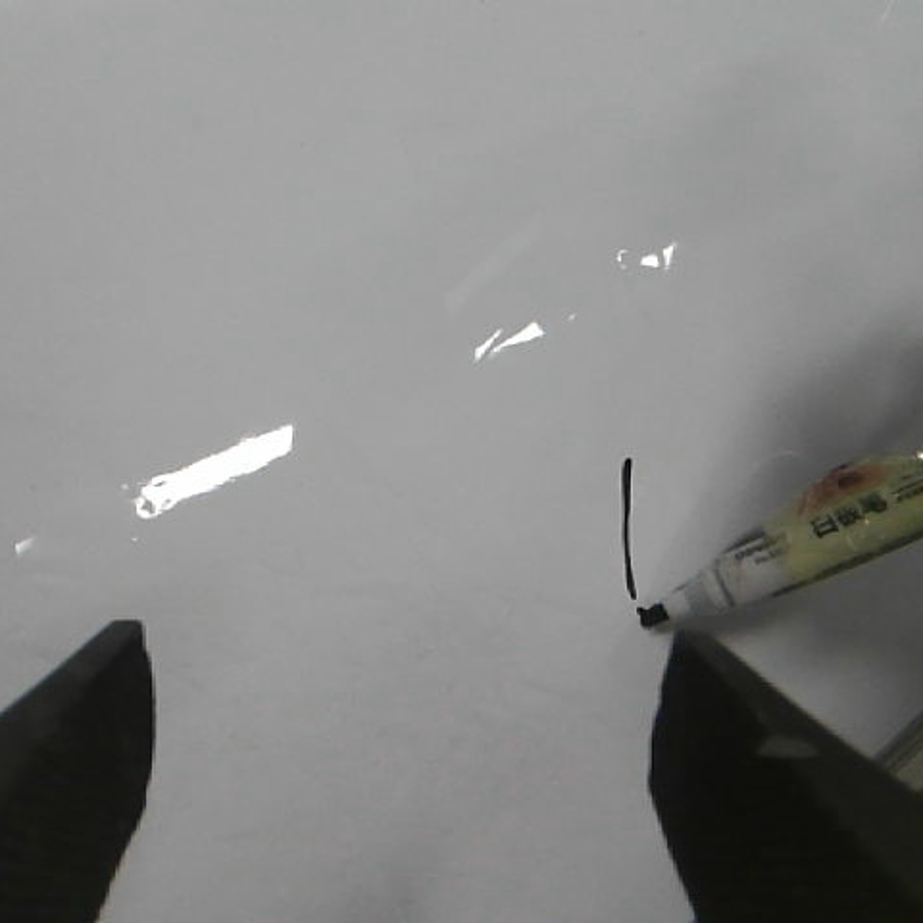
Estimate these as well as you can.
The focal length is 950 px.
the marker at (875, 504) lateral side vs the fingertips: Right.
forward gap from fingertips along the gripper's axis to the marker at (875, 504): 11.5cm.
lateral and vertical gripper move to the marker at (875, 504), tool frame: 11.7cm to the right / 3.0cm down.
